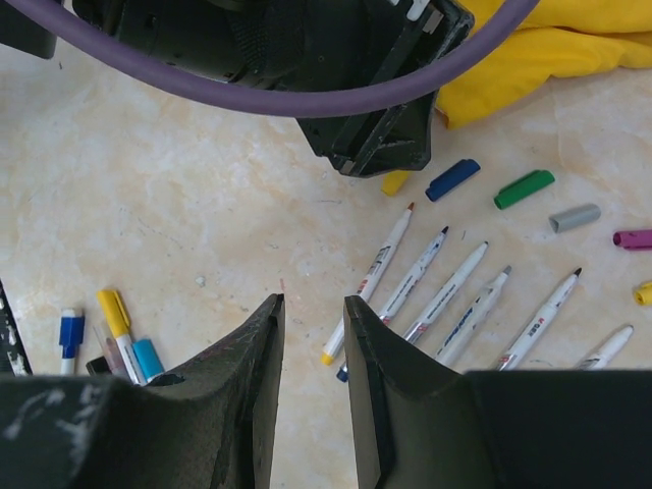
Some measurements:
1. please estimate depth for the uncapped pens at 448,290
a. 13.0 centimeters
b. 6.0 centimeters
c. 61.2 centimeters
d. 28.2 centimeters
d. 28.2 centimeters
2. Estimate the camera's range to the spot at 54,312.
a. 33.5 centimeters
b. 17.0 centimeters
a. 33.5 centimeters
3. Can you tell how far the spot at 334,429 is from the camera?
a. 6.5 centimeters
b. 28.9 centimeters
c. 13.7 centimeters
b. 28.9 centimeters
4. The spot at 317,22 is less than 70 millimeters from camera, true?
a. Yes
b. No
b. No
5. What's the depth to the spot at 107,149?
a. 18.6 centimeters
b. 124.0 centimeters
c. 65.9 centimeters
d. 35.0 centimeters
d. 35.0 centimeters
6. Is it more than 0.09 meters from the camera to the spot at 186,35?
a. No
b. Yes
b. Yes
